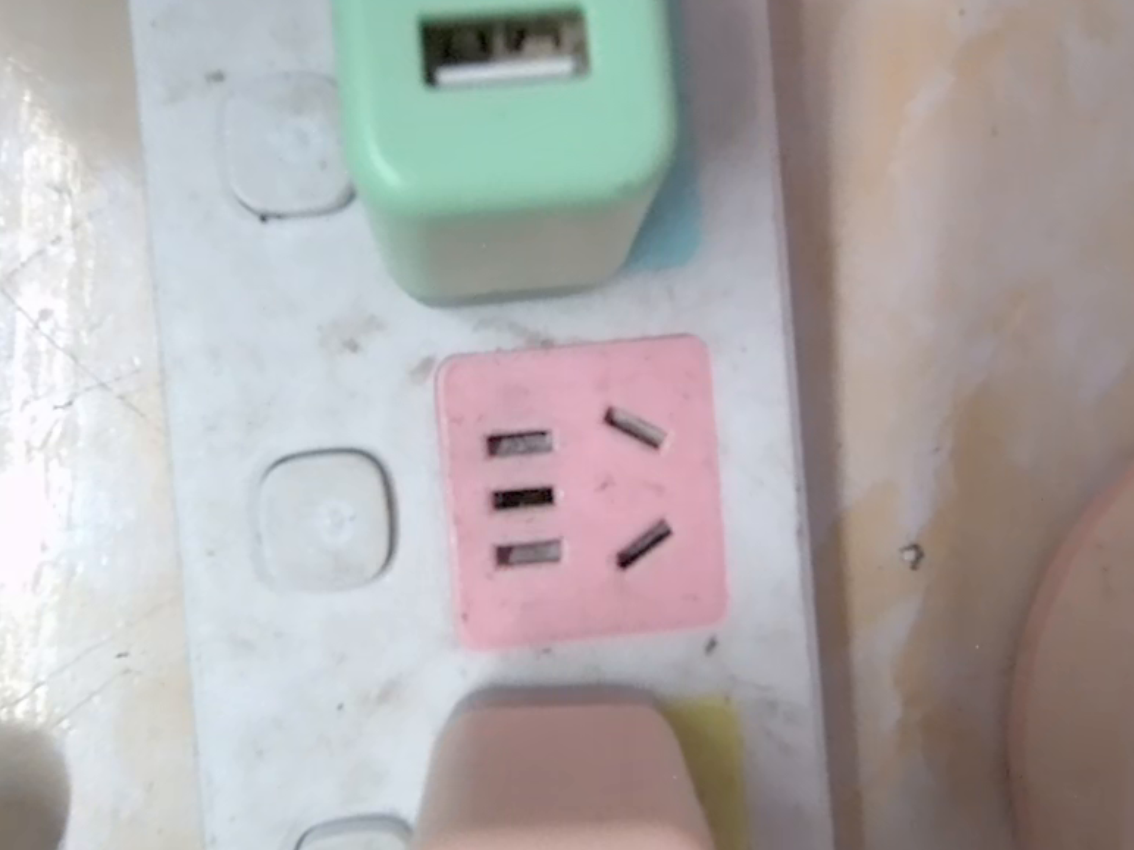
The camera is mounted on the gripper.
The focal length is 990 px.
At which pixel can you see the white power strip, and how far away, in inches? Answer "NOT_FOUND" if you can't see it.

197,314, 4.6 in

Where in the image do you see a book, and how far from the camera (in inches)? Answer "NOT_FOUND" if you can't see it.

NOT_FOUND

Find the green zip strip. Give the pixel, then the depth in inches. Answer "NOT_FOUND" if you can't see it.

NOT_FOUND

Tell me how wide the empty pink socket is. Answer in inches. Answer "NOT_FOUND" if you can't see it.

Approximately 1.3 in.

